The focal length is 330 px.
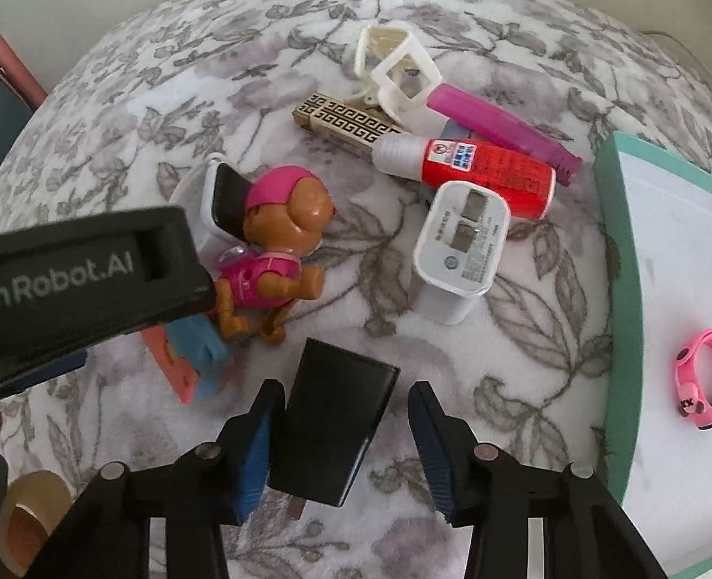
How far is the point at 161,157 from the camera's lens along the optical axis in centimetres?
19.8

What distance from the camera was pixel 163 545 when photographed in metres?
0.114

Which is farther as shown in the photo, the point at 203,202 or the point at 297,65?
the point at 297,65

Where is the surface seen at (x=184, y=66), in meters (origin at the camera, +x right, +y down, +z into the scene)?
(-0.167, -0.224, 0.245)

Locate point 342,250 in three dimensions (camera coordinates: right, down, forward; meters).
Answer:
(-0.006, -0.018, 0.154)

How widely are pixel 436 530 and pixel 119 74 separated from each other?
541 millimetres

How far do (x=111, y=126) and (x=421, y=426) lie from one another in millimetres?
335

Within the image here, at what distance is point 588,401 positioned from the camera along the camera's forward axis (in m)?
0.117

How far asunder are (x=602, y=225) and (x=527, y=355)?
0.086 metres

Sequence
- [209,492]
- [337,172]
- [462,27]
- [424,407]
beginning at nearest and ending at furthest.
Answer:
[209,492] → [424,407] → [337,172] → [462,27]

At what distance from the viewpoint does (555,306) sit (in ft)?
0.436

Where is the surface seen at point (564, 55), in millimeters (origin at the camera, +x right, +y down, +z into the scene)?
(173, -193, 183)

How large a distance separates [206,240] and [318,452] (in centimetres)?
10.2

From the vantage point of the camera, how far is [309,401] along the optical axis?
110 millimetres

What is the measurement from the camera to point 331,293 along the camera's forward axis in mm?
148

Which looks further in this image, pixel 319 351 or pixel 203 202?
pixel 203 202

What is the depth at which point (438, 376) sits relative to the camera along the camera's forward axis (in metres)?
0.131

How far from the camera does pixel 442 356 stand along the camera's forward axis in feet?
0.438

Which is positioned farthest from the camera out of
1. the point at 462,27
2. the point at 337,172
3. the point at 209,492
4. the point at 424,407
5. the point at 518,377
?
the point at 462,27

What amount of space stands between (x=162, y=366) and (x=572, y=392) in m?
0.182

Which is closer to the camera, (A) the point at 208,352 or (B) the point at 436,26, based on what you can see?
(A) the point at 208,352

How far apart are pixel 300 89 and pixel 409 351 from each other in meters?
0.185

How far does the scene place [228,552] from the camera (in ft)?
0.371
